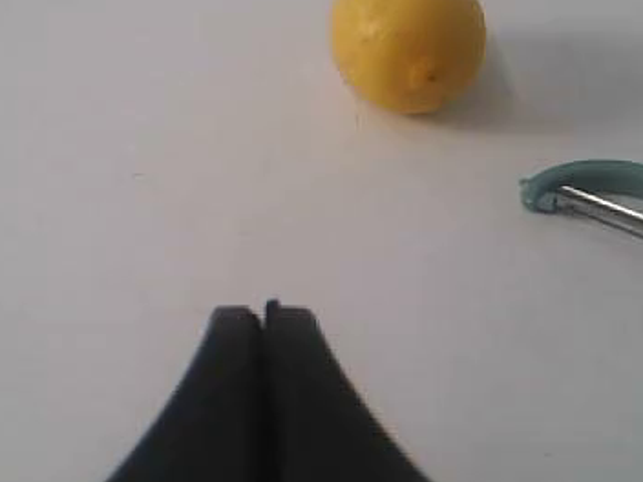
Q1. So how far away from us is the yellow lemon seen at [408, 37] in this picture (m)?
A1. ~0.288 m

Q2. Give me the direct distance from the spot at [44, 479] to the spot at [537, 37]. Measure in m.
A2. ~0.246 m

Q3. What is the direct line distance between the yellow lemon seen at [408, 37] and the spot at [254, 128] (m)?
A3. ~0.071 m

